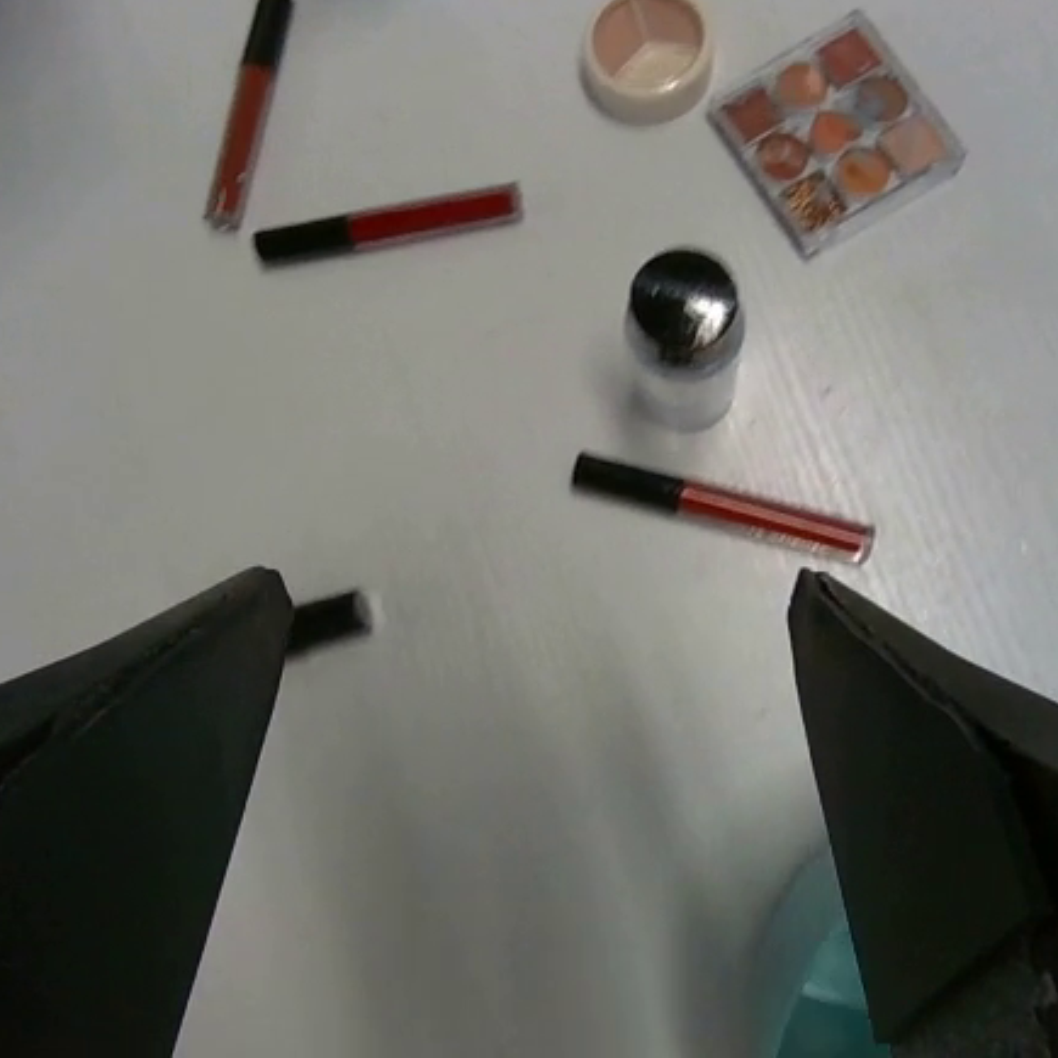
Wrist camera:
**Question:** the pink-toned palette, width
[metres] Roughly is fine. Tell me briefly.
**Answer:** Probably around 0.07 meters.

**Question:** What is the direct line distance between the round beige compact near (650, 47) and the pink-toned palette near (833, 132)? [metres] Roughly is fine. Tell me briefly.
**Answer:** It comes to 0.07 meters.

